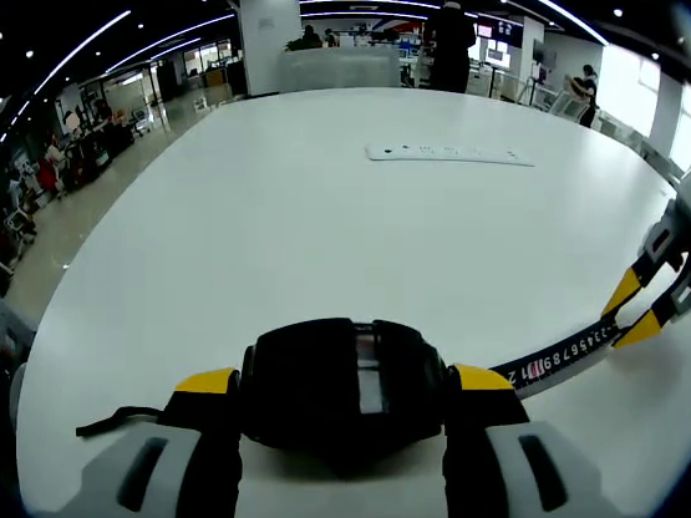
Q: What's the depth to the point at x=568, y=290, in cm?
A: 17.3 cm.
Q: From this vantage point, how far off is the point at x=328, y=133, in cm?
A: 41.7 cm.
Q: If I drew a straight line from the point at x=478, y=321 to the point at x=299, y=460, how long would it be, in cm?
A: 14.8 cm.
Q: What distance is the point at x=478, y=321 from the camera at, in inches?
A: 6.5 in.
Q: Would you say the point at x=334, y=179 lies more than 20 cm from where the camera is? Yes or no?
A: Yes.
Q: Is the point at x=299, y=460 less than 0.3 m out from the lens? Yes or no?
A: Yes.
